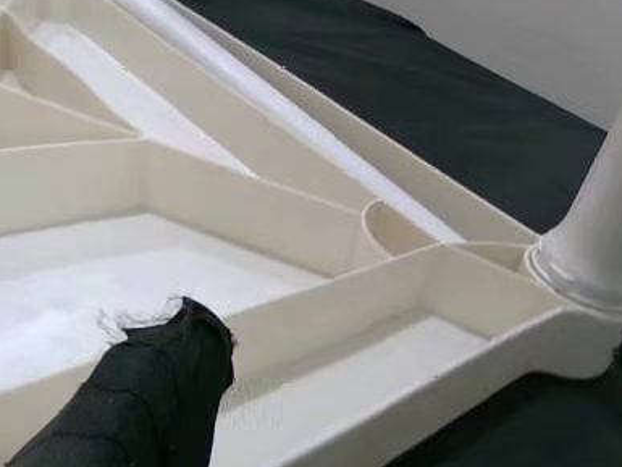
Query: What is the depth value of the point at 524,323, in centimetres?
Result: 23.6 centimetres
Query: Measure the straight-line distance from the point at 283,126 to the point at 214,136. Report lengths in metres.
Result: 0.051 metres
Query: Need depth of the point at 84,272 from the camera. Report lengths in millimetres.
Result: 249 millimetres
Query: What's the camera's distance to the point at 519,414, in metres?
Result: 0.242 metres
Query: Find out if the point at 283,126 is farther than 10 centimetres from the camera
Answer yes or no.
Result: yes
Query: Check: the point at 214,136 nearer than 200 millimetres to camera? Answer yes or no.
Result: no
